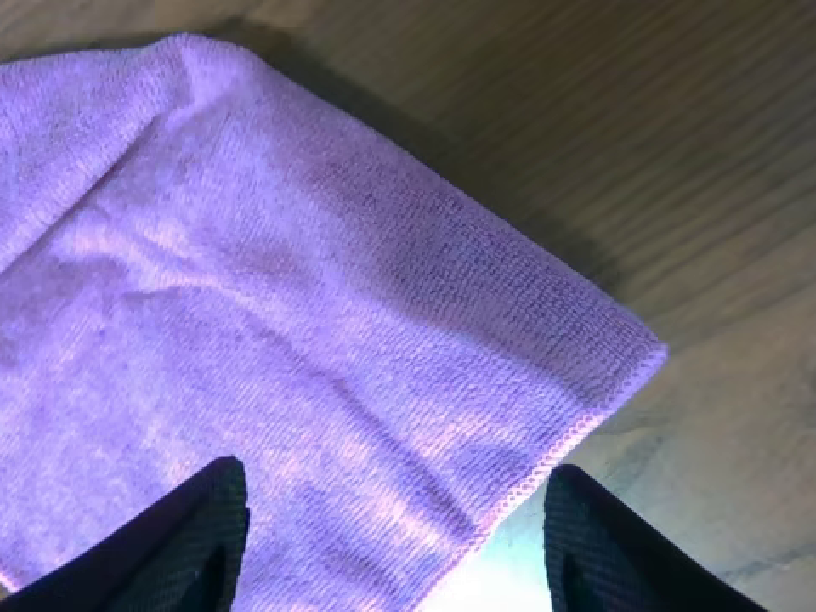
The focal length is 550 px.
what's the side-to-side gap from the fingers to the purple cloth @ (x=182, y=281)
3.1 in left
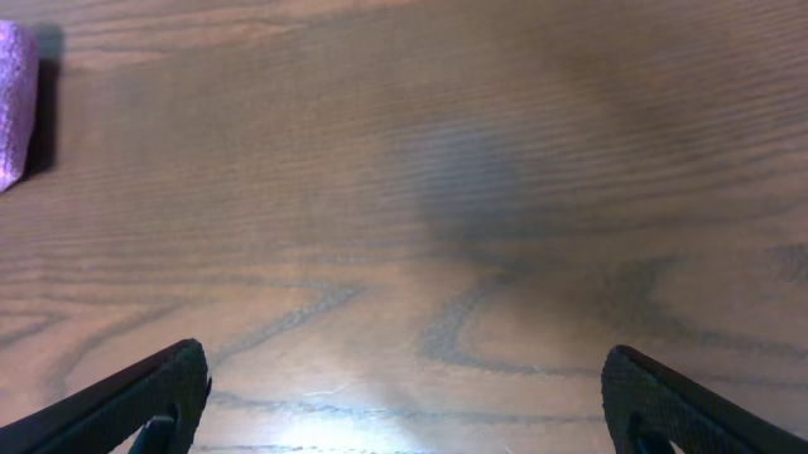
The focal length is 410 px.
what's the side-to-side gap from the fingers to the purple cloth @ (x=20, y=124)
10.3 in left
